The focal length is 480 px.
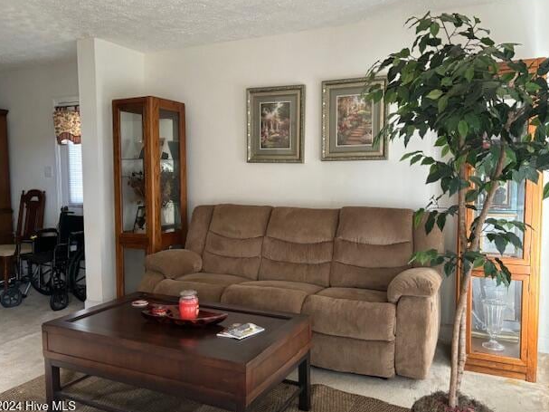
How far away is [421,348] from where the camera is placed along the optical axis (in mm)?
2701

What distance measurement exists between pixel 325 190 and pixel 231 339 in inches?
77.3

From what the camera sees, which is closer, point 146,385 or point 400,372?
point 146,385

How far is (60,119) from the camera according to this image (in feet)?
16.3

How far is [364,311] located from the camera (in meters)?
2.74

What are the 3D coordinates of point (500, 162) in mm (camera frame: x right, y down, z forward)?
(820, -157, 1739)

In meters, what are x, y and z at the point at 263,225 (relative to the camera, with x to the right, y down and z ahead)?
(-0.08, 0.15, 3.73)

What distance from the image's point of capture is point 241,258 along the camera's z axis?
12.1 ft

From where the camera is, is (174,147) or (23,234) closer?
(174,147)

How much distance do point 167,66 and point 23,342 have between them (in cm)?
265

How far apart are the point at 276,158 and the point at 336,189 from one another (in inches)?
23.2

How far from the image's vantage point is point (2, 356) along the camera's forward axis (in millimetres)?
3212

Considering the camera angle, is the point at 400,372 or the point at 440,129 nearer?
the point at 440,129

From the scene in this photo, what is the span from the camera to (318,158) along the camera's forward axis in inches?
152

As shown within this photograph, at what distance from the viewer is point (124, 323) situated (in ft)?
7.75

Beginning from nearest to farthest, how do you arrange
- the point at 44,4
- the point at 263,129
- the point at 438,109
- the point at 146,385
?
the point at 438,109, the point at 146,385, the point at 44,4, the point at 263,129

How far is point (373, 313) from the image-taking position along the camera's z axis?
2720 mm

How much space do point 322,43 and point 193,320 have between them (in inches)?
99.1

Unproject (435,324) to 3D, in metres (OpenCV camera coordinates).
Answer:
(0.97, 0.71, 2.87)

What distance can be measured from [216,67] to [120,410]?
9.83 feet

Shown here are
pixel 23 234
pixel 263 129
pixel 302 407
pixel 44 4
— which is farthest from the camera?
pixel 23 234

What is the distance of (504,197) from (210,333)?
6.45 feet

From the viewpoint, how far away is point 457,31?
3.32 metres
